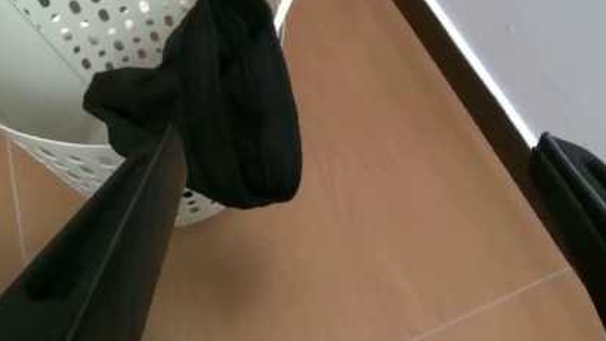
(1) Compute the depth of the spot at (453, 236) in camera coordinates.
Solution: Approx. 834 millimeters
(2) I'd like the distance from the camera to the spot at (555, 9).
Solution: Approx. 682 millimeters
(3) which of the spot at (315, 304) and the spot at (461, 42) does the camera see from farther away
Solution: The spot at (461, 42)
(4) dist the spot at (555, 9) to the spot at (315, 304)?
Solution: Approx. 572 millimeters
(5) is the spot at (426, 14) further away than 2300 millimeters from cam
(yes/no)
Solution: No
(6) What is the distance between the camera and the spot at (318, 185)?
Solution: Approx. 874 millimeters
(7) Kindly provide the distance between the spot at (453, 236) and the spot at (572, 284).
Solution: Approx. 215 millimeters
